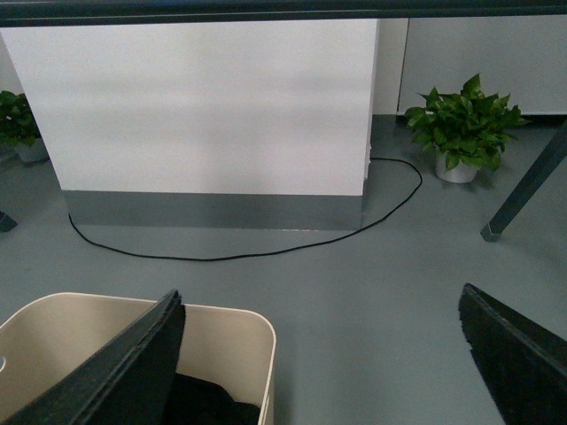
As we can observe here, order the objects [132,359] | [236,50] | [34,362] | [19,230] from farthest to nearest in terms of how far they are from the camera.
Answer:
[19,230] → [236,50] → [34,362] → [132,359]

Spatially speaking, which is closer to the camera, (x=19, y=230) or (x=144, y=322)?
(x=144, y=322)

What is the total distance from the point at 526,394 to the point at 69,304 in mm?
571

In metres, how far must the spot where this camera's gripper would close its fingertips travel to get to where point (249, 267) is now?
0.85

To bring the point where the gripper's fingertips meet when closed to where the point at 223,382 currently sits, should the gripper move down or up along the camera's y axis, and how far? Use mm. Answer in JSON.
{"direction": "down", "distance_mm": 238}

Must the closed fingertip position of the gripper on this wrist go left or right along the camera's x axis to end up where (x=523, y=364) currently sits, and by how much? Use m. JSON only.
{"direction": "right", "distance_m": 0.044}

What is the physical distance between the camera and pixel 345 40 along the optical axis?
794mm

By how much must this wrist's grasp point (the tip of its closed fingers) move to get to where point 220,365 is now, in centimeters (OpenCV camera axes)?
(-10.4, 20.2, 43.0)

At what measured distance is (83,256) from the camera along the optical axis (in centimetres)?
99.8

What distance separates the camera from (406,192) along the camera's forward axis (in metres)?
1.27

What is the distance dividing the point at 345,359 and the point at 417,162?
1.04 m

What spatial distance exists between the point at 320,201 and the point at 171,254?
450 mm

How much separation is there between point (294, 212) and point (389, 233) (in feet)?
0.95

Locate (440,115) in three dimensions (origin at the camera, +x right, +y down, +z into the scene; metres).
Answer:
(0.555, -0.359, 1.241)

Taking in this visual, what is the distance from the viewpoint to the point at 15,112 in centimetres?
151.0

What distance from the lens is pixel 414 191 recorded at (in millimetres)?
1274

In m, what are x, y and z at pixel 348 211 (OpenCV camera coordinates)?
(0.191, -0.017, 1.043)

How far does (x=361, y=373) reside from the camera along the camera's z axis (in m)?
0.68

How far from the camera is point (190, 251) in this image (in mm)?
1002

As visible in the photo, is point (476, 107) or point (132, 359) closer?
point (132, 359)

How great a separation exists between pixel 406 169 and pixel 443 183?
169 millimetres

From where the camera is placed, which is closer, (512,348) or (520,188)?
(512,348)

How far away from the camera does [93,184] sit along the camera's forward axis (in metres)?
1.03

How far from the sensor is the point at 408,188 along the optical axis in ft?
4.27

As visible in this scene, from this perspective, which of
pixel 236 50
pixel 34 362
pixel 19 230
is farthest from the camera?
pixel 19 230

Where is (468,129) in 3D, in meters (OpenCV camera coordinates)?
(0.645, -0.305, 1.226)

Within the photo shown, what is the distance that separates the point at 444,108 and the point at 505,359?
1.36m
